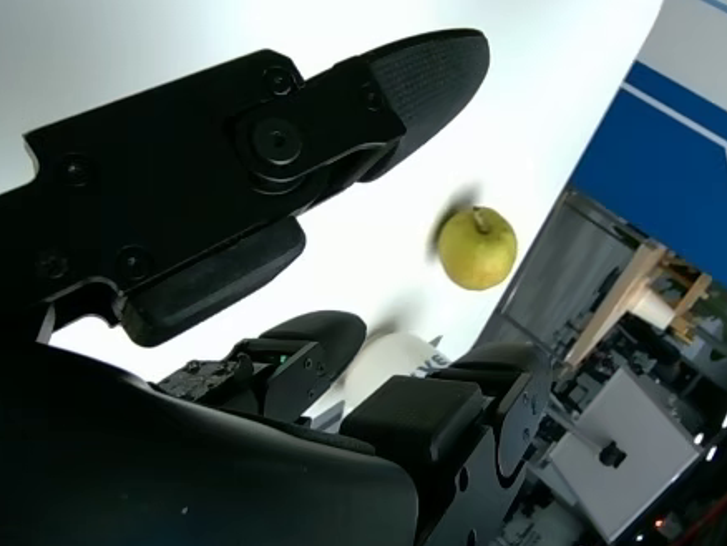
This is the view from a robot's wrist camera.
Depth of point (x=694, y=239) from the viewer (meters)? 1.220
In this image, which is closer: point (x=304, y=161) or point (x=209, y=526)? point (x=209, y=526)
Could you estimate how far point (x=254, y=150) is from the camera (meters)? 0.087
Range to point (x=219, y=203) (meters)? 0.085
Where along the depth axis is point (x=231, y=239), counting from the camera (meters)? 0.085
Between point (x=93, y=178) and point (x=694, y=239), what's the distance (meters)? 1.327
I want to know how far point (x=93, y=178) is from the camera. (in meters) 0.079
